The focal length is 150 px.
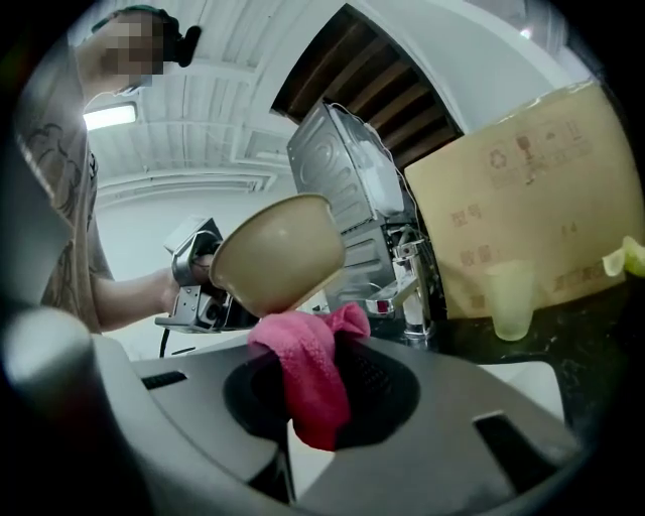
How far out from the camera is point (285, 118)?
50.51 inches

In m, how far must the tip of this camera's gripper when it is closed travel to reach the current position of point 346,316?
0.025

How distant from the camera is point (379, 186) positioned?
0.610 meters

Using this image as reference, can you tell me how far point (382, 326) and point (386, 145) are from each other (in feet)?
6.064

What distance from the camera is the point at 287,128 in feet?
4.668

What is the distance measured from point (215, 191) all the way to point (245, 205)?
512mm

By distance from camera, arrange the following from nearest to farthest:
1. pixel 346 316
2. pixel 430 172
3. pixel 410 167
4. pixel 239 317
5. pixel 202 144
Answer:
pixel 346 316, pixel 239 317, pixel 430 172, pixel 410 167, pixel 202 144

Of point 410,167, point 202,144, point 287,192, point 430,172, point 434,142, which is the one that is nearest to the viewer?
point 430,172

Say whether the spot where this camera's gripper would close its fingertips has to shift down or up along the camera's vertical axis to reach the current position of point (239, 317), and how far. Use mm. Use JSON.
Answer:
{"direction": "down", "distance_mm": 25}

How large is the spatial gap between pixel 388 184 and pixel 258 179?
2103 millimetres

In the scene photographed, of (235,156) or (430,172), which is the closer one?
(430,172)

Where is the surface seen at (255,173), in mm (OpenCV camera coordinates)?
(-971, -1153, 1931)

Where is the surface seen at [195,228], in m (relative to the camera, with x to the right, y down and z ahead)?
(-0.160, -0.032, 0.155)

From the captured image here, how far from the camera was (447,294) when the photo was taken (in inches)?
10.17

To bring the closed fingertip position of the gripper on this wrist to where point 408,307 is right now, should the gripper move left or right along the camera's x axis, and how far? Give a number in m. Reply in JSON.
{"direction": "right", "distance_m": 0.165}

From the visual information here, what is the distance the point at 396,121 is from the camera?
1.159 metres

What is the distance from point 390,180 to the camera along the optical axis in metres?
0.702

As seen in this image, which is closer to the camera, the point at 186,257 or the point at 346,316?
the point at 346,316

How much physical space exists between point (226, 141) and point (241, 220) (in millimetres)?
1124

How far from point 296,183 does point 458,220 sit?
0.978 metres

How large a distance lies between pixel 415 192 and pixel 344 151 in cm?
55.3

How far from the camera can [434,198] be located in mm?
236

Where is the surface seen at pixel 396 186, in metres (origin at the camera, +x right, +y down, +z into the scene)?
(0.394, -0.360, 0.730)

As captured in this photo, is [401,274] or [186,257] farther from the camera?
[401,274]

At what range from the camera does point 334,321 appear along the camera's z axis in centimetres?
10.1

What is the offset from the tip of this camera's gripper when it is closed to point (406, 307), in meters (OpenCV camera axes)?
(0.162, 0.047, 0.146)

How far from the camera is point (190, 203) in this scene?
1.683 metres
